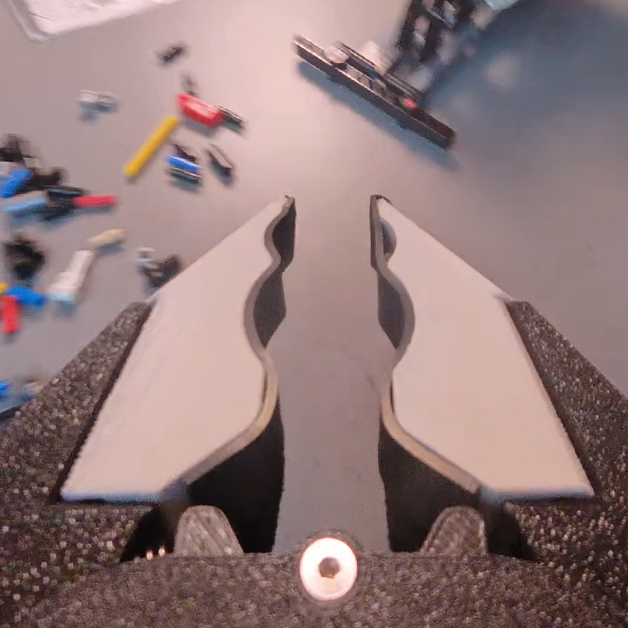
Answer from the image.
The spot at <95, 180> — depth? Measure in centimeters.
22.9

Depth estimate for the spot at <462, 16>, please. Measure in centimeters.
25.1

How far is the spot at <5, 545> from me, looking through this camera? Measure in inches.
2.5

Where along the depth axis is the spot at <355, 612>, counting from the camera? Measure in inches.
2.1

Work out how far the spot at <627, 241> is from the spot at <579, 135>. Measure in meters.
0.066

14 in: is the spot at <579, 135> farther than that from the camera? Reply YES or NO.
NO.

